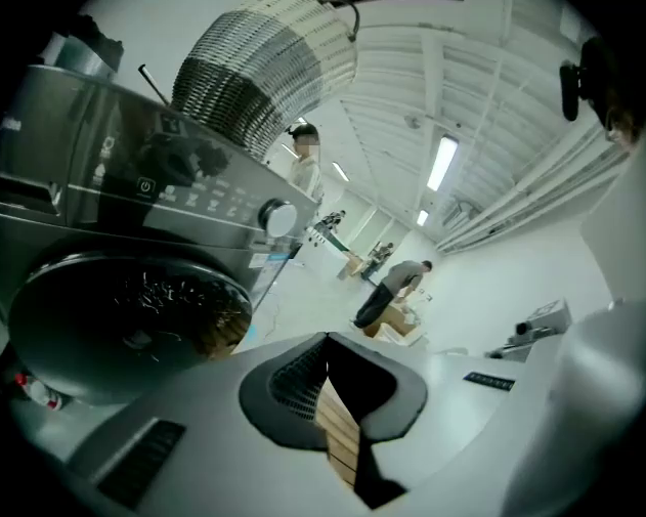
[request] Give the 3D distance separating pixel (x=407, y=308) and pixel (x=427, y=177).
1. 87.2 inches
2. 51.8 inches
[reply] 1
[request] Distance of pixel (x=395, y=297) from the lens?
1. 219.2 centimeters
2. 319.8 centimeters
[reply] 1
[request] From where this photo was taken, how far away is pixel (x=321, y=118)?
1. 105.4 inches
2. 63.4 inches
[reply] 1
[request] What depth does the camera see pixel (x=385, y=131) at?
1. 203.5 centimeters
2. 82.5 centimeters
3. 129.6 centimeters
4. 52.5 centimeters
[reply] 1
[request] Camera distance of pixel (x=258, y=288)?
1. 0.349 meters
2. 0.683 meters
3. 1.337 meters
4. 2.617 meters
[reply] 1
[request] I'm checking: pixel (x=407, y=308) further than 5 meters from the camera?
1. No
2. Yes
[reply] 1
